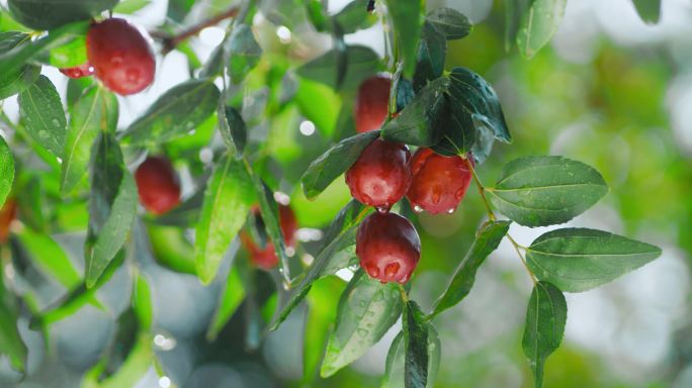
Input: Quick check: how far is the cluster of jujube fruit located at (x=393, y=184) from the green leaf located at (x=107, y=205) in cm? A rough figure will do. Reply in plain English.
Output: The distance separating the cluster of jujube fruit located at (x=393, y=184) and the green leaf located at (x=107, y=205) is roughly 9cm.
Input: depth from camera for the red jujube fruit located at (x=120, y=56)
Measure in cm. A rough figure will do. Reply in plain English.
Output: Looking through the camera, the red jujube fruit located at (x=120, y=56) is about 49cm away.
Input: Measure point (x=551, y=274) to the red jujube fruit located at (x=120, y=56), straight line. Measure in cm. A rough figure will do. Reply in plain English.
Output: A string stretched from point (x=551, y=274) to the red jujube fruit located at (x=120, y=56) would measure 17cm.
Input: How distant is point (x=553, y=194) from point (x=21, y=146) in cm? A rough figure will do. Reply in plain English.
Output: Point (x=21, y=146) and point (x=553, y=194) sit about 28cm from each other.
